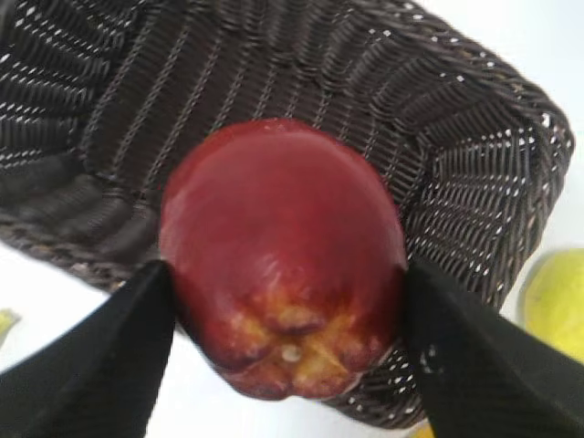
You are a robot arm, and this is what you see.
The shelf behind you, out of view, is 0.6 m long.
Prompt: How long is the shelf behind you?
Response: 0.6 m

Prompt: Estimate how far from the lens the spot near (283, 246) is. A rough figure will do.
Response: It's 4 inches away.

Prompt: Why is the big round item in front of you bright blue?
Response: It isn't blue; the big round item is dark red.

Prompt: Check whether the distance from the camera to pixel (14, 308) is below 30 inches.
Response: yes

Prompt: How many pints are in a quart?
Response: Two pints

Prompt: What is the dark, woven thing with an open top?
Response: It's a basket.

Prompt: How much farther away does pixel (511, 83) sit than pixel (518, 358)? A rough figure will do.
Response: About 7 inches further away.

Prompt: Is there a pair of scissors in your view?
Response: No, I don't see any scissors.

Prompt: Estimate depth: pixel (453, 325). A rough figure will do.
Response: Its depth is about 4 inches.

